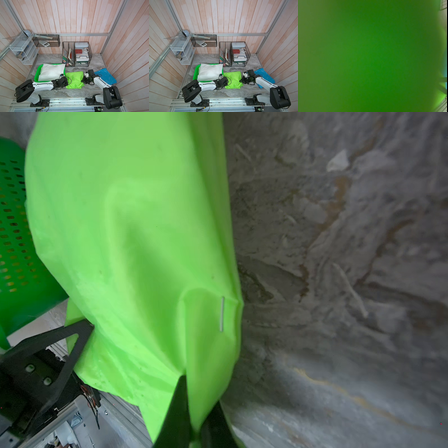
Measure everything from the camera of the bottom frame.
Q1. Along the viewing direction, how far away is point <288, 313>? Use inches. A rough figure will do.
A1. The camera is 4 inches from point <288, 313>.

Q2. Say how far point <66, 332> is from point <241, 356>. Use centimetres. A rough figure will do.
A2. It's about 18 centimetres.

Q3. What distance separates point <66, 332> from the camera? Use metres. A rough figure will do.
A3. Approximately 0.18 metres.

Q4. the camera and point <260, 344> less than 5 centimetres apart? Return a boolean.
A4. false

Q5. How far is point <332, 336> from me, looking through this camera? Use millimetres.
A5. It's 92 millimetres away.

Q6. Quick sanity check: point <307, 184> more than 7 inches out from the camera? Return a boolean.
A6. false

